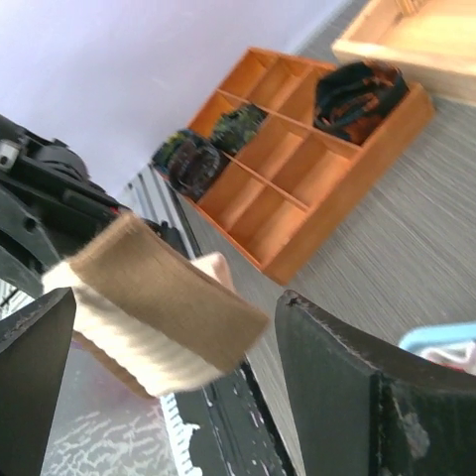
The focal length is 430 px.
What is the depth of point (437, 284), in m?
0.39
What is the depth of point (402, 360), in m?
0.08
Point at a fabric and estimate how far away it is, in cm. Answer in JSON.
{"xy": [169, 329], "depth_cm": 14.8}
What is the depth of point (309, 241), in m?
0.49
